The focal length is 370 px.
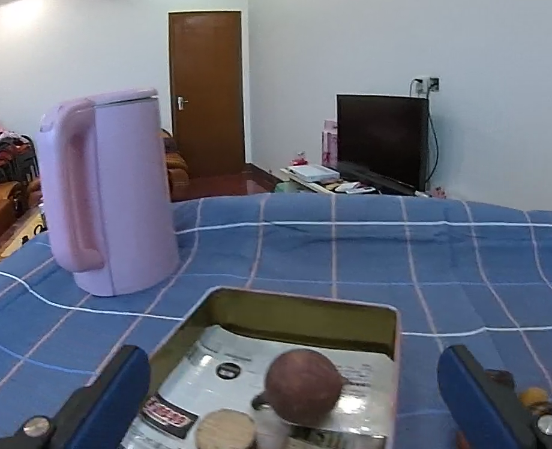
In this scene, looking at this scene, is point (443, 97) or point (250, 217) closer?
point (250, 217)

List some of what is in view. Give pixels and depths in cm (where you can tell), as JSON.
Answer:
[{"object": "pink tin tray", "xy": [393, 334]}, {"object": "round purple-brown fruit", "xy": [303, 385], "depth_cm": 18.9}, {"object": "tall lilac kettle", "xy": [105, 196], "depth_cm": 34.0}, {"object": "small round wooden puck", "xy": [228, 445], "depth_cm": 16.3}, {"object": "checked blue tablecloth", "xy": [483, 256], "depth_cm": 39.4}]

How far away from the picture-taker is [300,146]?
3.164 m

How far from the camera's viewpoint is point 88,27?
3.352 meters

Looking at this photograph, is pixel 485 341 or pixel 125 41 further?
pixel 125 41

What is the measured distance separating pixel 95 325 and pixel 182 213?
220 mm

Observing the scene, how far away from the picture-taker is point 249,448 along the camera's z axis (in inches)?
6.43

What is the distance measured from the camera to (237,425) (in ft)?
0.576

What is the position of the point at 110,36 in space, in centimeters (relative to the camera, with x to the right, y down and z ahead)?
(-189.7, -215.8, 348.3)

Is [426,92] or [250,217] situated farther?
[426,92]

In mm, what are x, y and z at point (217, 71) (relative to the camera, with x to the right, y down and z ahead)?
(-711, -1843, 4106)

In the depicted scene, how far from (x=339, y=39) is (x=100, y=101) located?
238.3 cm

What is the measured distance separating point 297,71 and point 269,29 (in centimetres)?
85.0

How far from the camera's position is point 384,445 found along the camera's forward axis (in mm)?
185

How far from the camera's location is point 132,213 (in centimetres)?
36.3

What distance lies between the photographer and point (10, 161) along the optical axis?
2989 mm

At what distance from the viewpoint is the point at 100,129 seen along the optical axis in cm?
31.9

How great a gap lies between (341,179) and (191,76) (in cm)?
271.6
